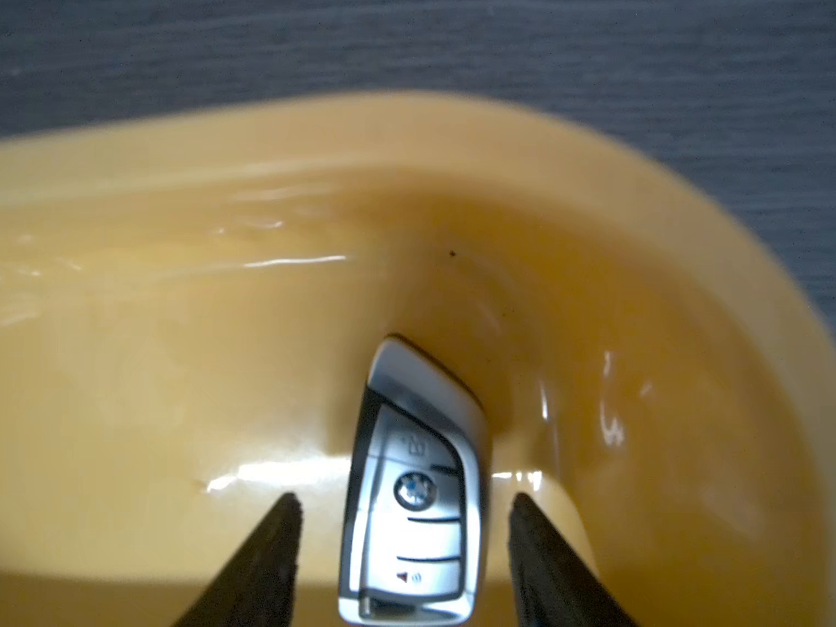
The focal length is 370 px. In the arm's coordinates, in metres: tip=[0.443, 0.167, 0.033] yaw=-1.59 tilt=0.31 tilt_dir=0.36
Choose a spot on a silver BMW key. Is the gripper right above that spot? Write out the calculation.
Silver BMW key: pixel (415, 517)
Going straight down, the gripper lands at: (418, 509)
Offset right in the image ≈ 0.000 m
Offset up in the image ≈ 0.000 m
Image right, in the arm's axes = (cos(yaw), sin(yaw)) = (cos(-1.59), sin(-1.59)) = (-0.019, -1.000)
Image up, in the arm's axes = (-sin(yaw), cos(yaw)) = (1.000, -0.019)
Move = offset right · image right + offset up · image up = 0.000 · (-0.019, -1.000) + 0.000 · (1.000, -0.019) = (0.000, 0.000) m
Goal = tip + move = (0.443, 0.167) + (0.000, 0.000) = (0.443, 0.167) m
Length of the move = √(0.000² + 0.000²) = 0.000 m
Lined up (within 0.02 m)? 0.000 < 0.02, so yes
